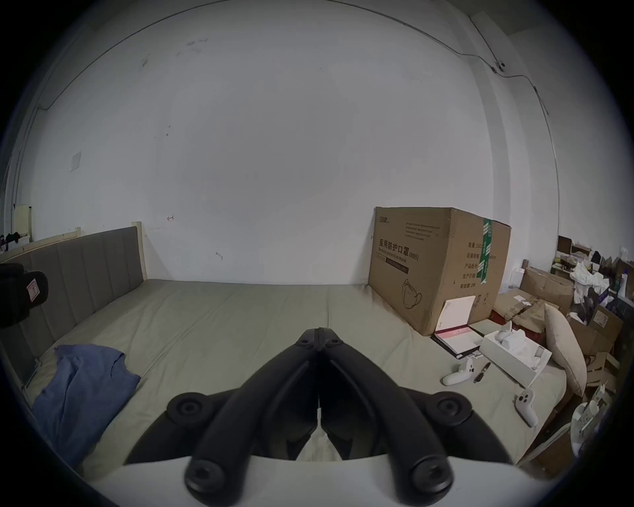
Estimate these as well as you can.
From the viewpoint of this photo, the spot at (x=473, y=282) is 0.603m away.
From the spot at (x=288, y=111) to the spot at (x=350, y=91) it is 0.433m.
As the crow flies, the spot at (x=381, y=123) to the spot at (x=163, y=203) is 1.447m.
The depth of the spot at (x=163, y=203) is 0.872m.
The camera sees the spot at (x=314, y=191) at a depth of 1.012m.
